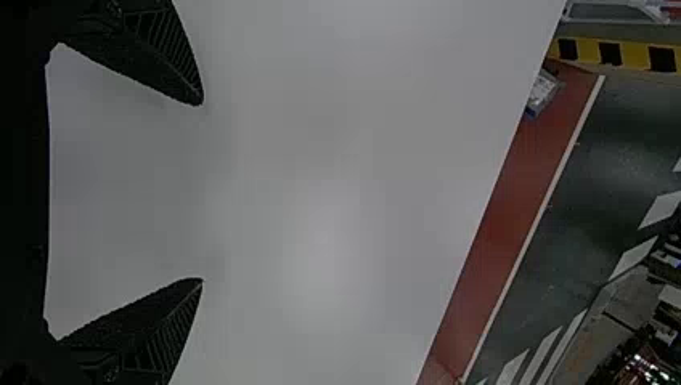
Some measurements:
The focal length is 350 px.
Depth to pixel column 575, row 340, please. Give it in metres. 5.67 m.
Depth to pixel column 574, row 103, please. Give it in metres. 2.26 m.
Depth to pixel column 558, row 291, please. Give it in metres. 4.05 m.
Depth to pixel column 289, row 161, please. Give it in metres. 0.30 m.
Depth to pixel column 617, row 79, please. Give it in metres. 2.51 m.
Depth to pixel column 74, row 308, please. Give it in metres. 0.28 m.
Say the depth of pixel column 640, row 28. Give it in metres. 1.46 m.
